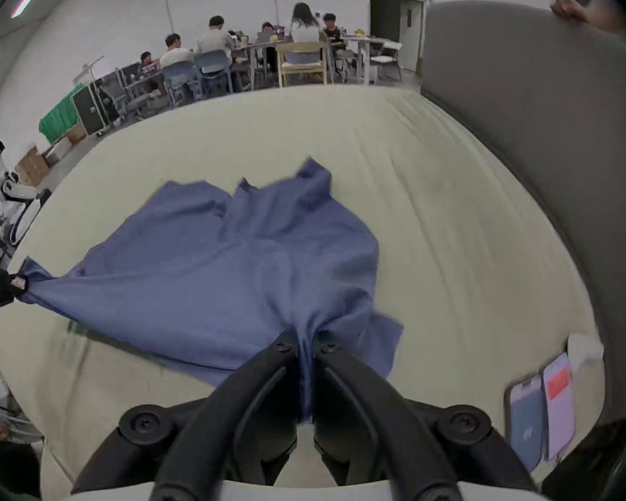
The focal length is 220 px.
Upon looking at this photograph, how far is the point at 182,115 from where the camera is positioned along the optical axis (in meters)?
0.811

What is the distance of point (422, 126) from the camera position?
57.1 cm

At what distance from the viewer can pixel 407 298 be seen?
0.863 feet

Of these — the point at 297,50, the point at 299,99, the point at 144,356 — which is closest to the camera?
the point at 144,356

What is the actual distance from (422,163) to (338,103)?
0.451 metres

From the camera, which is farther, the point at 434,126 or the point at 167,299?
the point at 434,126

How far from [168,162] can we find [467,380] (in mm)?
777

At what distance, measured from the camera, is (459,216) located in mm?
343

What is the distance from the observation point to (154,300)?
241 mm

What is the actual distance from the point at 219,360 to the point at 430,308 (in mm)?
247

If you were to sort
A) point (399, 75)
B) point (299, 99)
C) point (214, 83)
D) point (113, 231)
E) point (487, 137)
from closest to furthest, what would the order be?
1. point (113, 231)
2. point (487, 137)
3. point (299, 99)
4. point (214, 83)
5. point (399, 75)

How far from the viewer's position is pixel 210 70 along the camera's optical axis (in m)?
1.987

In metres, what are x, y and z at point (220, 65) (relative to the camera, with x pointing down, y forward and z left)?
(-2.284, 1.952, 1.132)

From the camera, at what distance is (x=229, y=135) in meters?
0.565

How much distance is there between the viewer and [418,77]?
368.0cm

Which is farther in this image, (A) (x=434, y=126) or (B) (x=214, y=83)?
(B) (x=214, y=83)

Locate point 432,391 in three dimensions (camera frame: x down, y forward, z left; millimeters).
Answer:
(158, 195, -135)

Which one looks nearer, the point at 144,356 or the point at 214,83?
the point at 144,356

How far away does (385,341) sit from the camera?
23.2 cm

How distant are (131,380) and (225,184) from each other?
15.17 inches

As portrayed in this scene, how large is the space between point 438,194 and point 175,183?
561mm

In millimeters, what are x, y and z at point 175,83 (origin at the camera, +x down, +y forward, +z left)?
(-2398, 2178, 1972)

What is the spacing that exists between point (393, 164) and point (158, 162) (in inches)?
25.16
